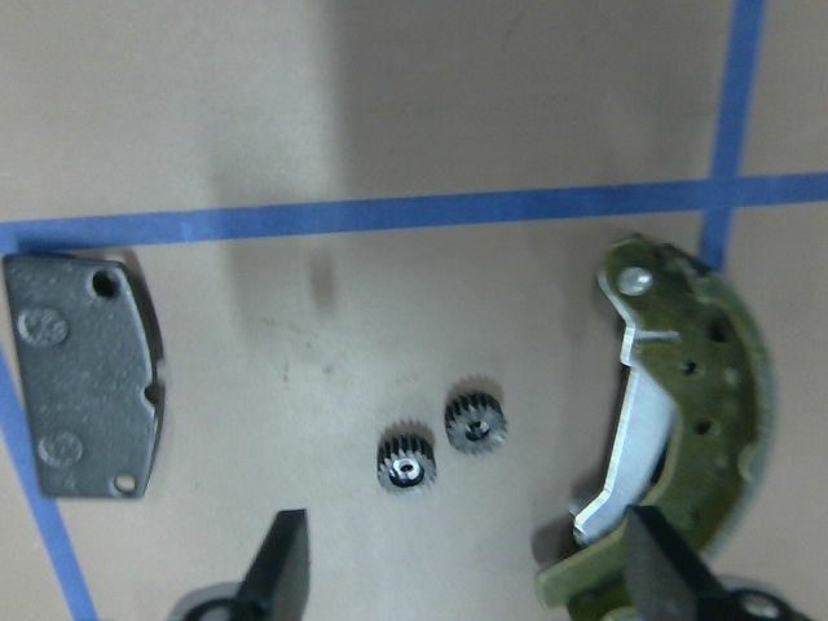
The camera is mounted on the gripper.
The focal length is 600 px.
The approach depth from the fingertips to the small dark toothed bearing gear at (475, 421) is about 6.3 cm.
